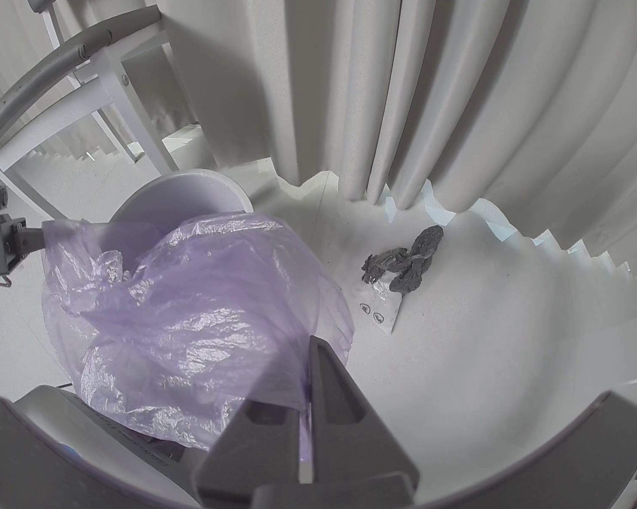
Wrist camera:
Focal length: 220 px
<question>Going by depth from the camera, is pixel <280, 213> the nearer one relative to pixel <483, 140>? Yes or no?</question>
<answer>No.</answer>
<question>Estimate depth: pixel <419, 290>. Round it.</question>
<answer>18 inches.</answer>
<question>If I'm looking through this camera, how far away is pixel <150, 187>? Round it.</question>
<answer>10 inches.</answer>
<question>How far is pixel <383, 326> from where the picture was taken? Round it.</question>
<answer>16 inches.</answer>
